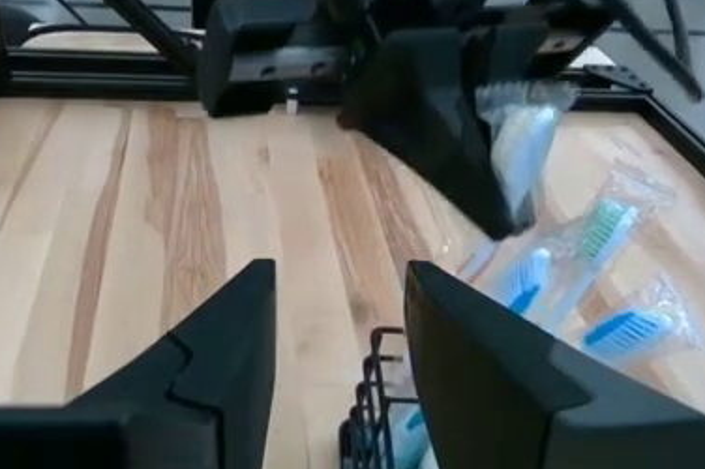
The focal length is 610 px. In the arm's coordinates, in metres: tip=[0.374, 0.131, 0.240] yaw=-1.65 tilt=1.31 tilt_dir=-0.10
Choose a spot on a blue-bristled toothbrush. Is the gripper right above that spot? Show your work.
Blue-bristled toothbrush: pixel (623, 338)
Where the gripper would land: below the picture
Error right in the picture ≈ 0.123 m
Error up in the picture ≈ 0.071 m
Picture right, in the arm's axes = (cos(yaw), sin(yaw)) = (cos(-1.65), sin(-1.65)) = (-0.079, -0.997)
Picture up, in the arm's axes = (-sin(yaw), cos(yaw)) = (0.997, -0.079)
Move = error right · picture right + error up · picture up = 0.123 · (-0.079, -0.997) + 0.071 · (0.997, -0.079) = (0.061, -0.128) m
Goal = tip + move = (0.374, 0.131) + (0.061, -0.128) = (0.435, 0.003) m
Length of the move = √(0.061² + (-0.128)²) = 0.142 m
Lined up (within 0.02 m)? 0.142 ≥ 0.02, so no
